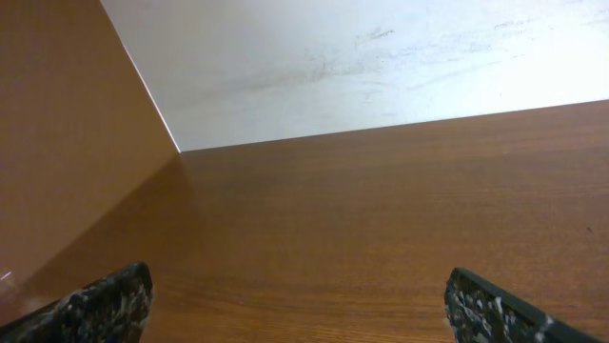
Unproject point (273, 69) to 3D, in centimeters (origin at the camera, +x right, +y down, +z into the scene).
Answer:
(-6.4, -20.5, 61.4)

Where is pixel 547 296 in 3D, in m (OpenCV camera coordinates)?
(0.198, 0.102, 0.250)

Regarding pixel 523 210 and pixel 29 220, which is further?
pixel 29 220

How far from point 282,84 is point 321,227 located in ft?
1.133

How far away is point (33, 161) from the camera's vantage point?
0.497 m

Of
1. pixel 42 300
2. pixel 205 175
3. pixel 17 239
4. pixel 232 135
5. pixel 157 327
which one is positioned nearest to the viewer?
pixel 157 327

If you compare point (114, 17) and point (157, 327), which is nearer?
point (157, 327)

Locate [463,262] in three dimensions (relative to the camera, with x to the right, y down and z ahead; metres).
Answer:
(0.153, 0.087, 0.298)

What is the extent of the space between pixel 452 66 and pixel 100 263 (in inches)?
25.26

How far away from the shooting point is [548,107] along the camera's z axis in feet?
1.710

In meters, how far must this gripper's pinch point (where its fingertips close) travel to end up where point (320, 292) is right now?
0.231

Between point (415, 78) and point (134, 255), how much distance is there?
54.2 centimetres

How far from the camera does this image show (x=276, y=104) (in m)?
0.653

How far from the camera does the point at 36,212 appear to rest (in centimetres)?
49.2

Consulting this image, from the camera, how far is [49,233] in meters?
0.503

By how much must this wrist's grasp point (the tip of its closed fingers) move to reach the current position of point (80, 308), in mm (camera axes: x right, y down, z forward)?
(-47, -5, -30)

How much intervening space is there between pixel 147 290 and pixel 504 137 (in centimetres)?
52.7

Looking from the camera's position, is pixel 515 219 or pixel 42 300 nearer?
pixel 515 219

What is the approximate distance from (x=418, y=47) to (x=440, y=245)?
36.0 centimetres

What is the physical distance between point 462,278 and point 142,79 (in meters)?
0.782

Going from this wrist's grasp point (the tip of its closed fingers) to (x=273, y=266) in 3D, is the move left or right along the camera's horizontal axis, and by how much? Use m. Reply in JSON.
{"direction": "left", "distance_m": 0.036}

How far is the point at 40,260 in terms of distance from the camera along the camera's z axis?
486mm

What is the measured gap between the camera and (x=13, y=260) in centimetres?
46.0

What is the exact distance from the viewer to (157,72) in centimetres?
68.6

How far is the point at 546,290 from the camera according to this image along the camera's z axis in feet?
0.836

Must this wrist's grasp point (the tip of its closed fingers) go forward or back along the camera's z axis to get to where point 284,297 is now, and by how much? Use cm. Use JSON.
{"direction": "forward", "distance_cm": 21.9}

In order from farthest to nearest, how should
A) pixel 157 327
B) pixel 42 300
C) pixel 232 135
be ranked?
pixel 232 135
pixel 42 300
pixel 157 327
